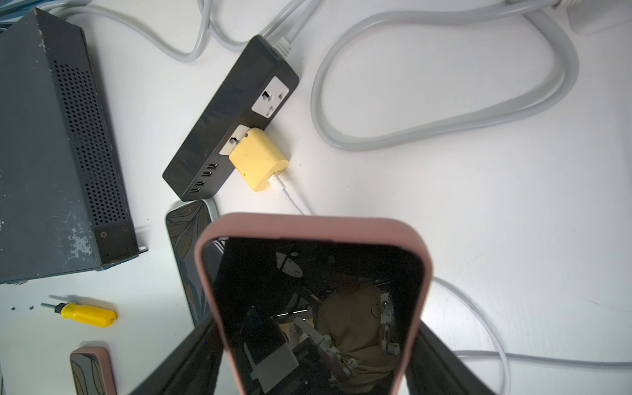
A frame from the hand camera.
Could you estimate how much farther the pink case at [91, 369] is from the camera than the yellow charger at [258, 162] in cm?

My estimate is 12.0 cm.

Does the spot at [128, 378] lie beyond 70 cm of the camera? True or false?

False.

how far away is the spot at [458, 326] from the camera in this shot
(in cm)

Maybe 19.1 cm.

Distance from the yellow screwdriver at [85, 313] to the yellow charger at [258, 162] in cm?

Estimated: 35.2 cm.

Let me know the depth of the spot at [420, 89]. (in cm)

Its depth is about 19.0 cm.

